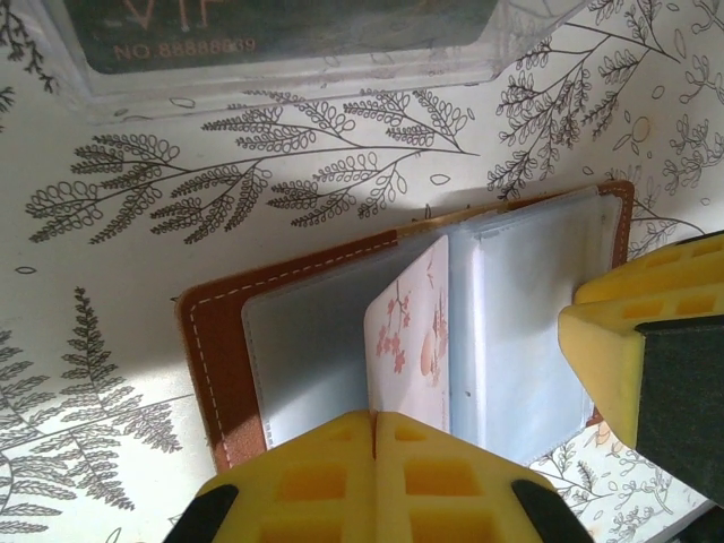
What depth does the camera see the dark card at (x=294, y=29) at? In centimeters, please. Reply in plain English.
The dark card at (x=294, y=29) appears at a camera distance of 9.9 centimetres.
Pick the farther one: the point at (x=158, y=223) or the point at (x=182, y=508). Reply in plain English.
Between the point at (x=182, y=508) and the point at (x=158, y=223), the one that lies farther from the camera is the point at (x=182, y=508).
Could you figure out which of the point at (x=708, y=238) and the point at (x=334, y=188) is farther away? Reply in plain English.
Between the point at (x=334, y=188) and the point at (x=708, y=238), the one that lies farther from the camera is the point at (x=708, y=238).
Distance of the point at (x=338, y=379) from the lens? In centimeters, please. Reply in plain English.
Along the camera's viewing axis, the point at (x=338, y=379) is 11.0 centimetres out.
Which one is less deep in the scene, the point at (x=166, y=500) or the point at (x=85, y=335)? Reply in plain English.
The point at (x=166, y=500) and the point at (x=85, y=335) differ in depth, and the closer of them is the point at (x=85, y=335).
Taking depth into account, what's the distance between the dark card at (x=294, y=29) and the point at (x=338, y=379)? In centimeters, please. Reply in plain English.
The Euclidean distance from the dark card at (x=294, y=29) to the point at (x=338, y=379) measures 8.3 centimetres.
